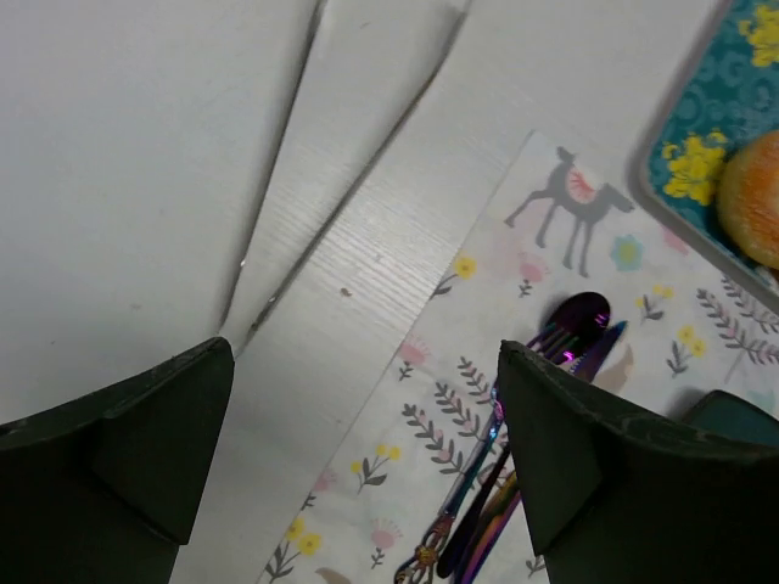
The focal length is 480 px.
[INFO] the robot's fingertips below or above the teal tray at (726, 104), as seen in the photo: below
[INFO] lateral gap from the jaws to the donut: 254 millimetres right
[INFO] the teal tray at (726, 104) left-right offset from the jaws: 258 millimetres right
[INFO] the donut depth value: 321 millimetres
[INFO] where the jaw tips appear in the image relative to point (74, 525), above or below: above
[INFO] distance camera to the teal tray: 348 millimetres
